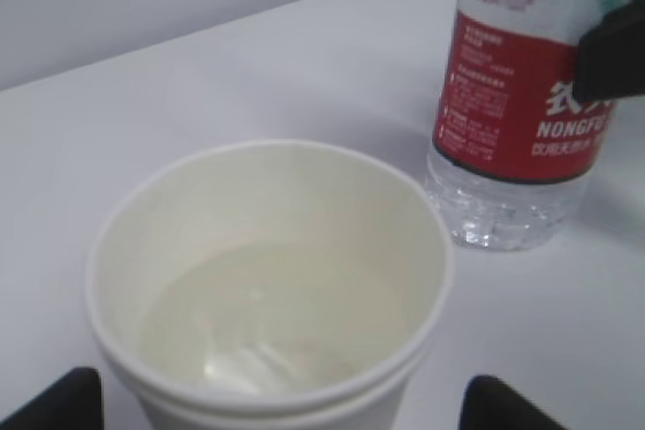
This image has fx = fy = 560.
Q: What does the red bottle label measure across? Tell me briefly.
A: Around 5.8 cm across.
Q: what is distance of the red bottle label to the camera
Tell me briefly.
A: Roughly 19.8 cm from the viewpoint.
